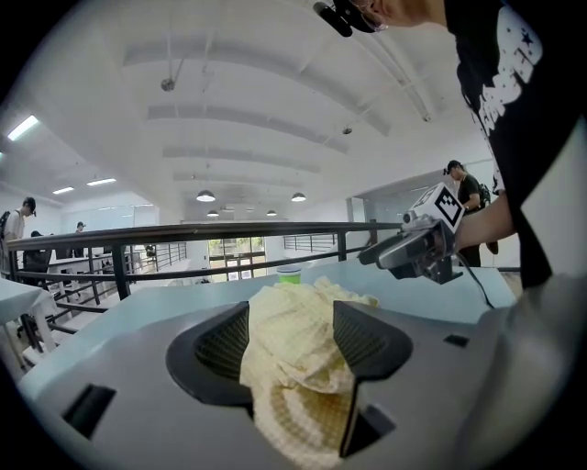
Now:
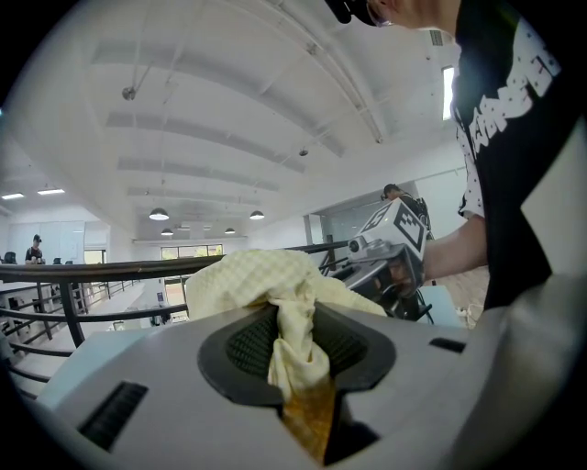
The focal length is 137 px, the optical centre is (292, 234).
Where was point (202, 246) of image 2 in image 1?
hidden
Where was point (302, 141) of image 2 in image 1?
[344, 120]
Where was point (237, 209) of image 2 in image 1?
[278, 192]
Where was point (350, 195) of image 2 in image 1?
[397, 177]
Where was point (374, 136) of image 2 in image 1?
[421, 113]
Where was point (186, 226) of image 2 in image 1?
[230, 208]
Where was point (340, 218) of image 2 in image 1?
[384, 203]
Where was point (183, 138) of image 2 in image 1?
[225, 123]
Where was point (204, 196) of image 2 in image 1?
[248, 180]
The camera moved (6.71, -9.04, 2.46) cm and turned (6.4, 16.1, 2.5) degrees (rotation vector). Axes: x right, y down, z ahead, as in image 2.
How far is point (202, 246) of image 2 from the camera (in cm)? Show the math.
Same point in image 1: hidden, so can't triangulate
Estimated depth ≈ 569.1 cm
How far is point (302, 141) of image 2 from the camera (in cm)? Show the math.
Same point in image 1: (344, 120)
Lens distortion: too large to triangulate
Estimated depth ≈ 330.7 cm
